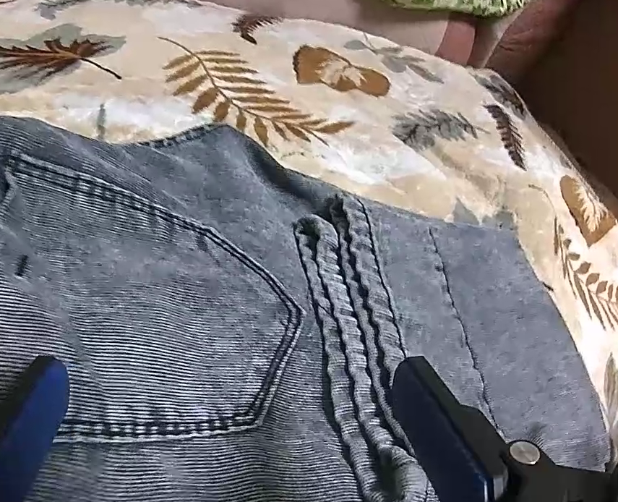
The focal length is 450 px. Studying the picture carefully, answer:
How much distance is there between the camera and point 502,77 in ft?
2.656

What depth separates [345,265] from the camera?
0.227m

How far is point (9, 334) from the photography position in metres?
0.109

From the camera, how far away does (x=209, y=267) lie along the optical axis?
183mm

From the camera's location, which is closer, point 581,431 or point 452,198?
point 581,431

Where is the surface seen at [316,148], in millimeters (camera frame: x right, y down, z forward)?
(7, -76, 325)

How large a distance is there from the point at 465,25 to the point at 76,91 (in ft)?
2.364

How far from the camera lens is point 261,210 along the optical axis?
0.762 ft

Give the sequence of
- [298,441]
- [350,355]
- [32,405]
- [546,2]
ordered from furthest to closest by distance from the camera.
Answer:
[546,2] > [350,355] > [298,441] > [32,405]

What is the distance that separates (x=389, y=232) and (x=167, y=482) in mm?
186

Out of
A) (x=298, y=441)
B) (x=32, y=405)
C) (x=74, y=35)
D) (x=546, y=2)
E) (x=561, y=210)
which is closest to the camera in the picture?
(x=32, y=405)

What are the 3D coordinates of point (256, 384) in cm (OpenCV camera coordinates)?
(-1.9, 5.0, 16.0)

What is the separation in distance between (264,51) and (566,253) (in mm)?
372

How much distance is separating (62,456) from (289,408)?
0.088 meters

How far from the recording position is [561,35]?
750mm

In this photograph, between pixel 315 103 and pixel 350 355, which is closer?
pixel 350 355

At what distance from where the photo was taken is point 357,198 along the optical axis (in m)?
0.276

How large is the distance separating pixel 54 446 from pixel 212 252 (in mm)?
109

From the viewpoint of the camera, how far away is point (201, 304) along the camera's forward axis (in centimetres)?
16.8

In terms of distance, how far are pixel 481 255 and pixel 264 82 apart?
242 millimetres

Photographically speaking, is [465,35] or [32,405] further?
[465,35]

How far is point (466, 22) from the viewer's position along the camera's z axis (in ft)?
2.350

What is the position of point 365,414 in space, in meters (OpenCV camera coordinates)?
(0.025, 0.066, 0.171)
